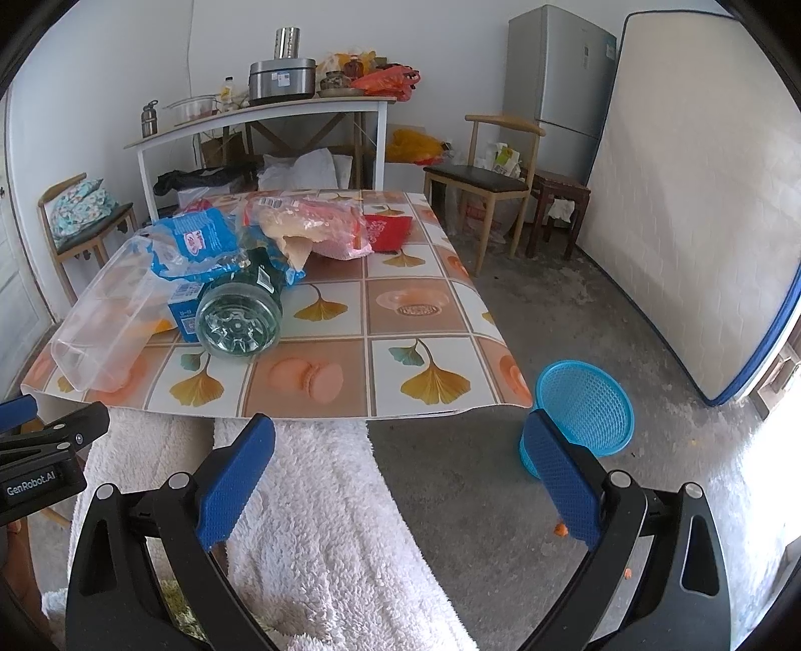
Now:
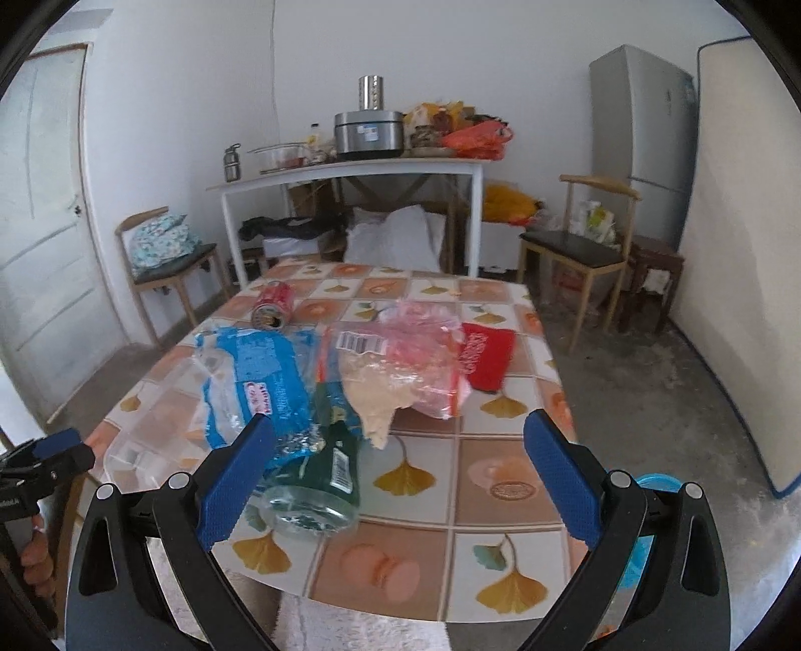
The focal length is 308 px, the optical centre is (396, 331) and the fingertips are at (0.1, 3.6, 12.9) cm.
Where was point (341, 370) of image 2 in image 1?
[262, 219]
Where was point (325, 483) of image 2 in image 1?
[252, 282]
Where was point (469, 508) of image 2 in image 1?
[380, 322]
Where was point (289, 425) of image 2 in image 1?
[220, 251]
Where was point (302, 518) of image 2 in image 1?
[232, 323]
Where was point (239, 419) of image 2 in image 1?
[180, 257]
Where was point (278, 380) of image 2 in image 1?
[211, 227]
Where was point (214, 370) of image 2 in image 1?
[154, 237]
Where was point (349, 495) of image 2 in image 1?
[272, 294]
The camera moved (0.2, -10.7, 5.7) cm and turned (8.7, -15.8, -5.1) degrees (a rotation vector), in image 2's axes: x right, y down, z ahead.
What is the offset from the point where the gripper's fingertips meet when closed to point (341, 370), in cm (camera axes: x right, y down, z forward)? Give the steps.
Match in image 1: (262, 219)
Lens distortion: too large to triangulate
Depth by eye ≈ 24.7 cm
Right of the camera = (x - centre x) × depth / focal length = (341 - 396) × 24.7 / 308 = -4.4 cm
Down from the camera = (y - centre y) × depth / focal length = (370 - 331) × 24.7 / 308 = 3.1 cm
Offset = (right, down, depth) - fingertips = (-4.4, 3.1, 24.7) - (0.1, 3.6, 12.9) = (-4.5, -0.5, 11.8) cm
Would closing now pinch that exact spot? no
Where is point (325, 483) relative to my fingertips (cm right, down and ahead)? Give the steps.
Match in image 1: (252, 282)
Lens distortion: too large to triangulate
Depth by eye ≈ 17.5 cm
Right of the camera ≈ -4.5 cm
Down from the camera ≈ 9.6 cm
Offset = (right, down, depth) - fingertips = (-4.5, 9.6, 17.5) - (0.1, 3.6, 12.9) = (-4.6, 6.0, 4.6) cm
Would closing now pinch that exact spot? no
